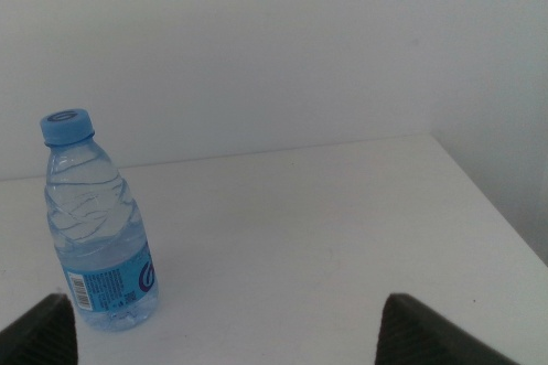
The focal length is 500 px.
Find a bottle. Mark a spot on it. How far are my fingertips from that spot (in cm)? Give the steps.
Where the fingertips would meet: pixel (228, 331), depth ≈ 11.9 cm
Bottle: pixel (96, 226), depth ≈ 34.0 cm
Forward = object depth − fingertip depth = 34.0 − 11.9 = 22.1 cm
Right of the fingertips ≈ -7.8 cm
Down from the fingertips ≈ -1.2 cm
Straight-line distance = √(forward² + right² + down²) = √(22.1² + (-7.8)² + (-1.2)²) = 23.5 cm
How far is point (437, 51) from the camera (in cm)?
56.5
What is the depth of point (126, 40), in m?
0.58
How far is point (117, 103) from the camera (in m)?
0.62
